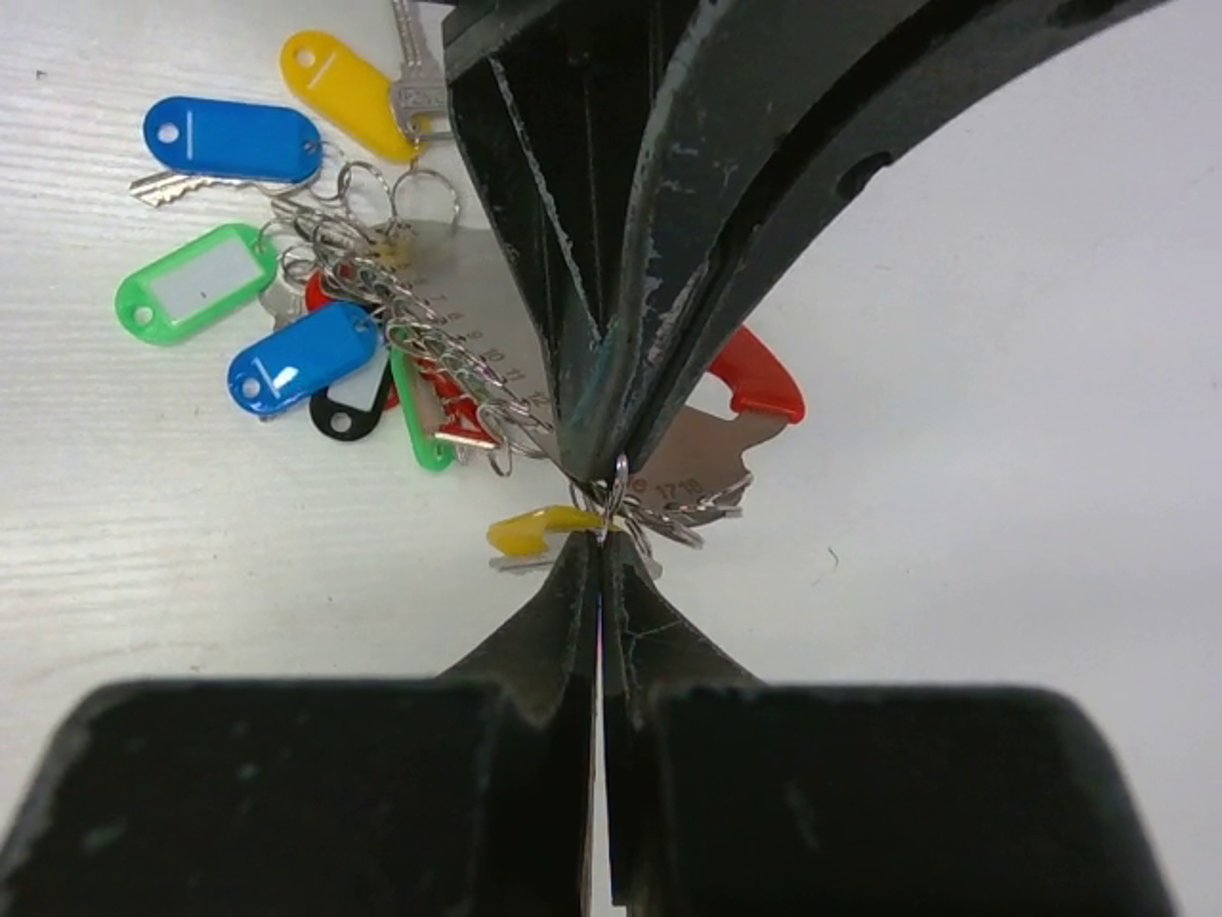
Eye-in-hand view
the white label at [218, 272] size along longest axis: 0.03 m
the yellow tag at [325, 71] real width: 0.02 m
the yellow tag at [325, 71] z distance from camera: 0.23 m
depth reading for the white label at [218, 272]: 0.22 m
